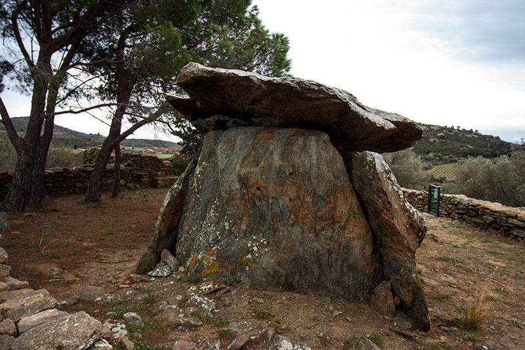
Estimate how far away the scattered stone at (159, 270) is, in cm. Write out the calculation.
Opposite edges: (150, 276), (165, 262)
Actual size ≈ 30.1 cm
Size in pixels = √((165 - 150)² + (276 - 262)²) = 21 px
Focal length ≈ 280 px
Distance from the camera = focal length · actual size / size in pixels = 280 · 30.1 / 21 = 401.3 cm
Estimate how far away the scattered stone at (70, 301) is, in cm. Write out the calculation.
Opposite edges: (59, 304), (80, 298)
Actual size ≈ 25.0 cm
Size in pixels = √((80 - 59)² + (304 - 298)²) = 22 px
Distance from the camera = focal length · actual size / size in pixels = 280 · 25.0 / 22 = 318.2 cm
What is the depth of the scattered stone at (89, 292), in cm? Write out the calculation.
Opposite edges: (77, 292), (104, 290)
Actual size ≈ 33.3 cm
Size in pixels = √((104 - 77)² + (292 - 290)²) = 27 px
Distance from the camera = focal length · actual size / size in pixels = 280 · 33.3 / 27 = 345.3 cm
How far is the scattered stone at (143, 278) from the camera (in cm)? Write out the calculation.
Opposite edges: (128, 277), (155, 280)
Actual size ≈ 38.1 cm
Size in pixels = √((155 - 128)² + (280 - 277)²) = 27 px
Distance from the camera = focal length · actual size / size in pixels = 280 · 38.1 / 27 = 395.1 cm
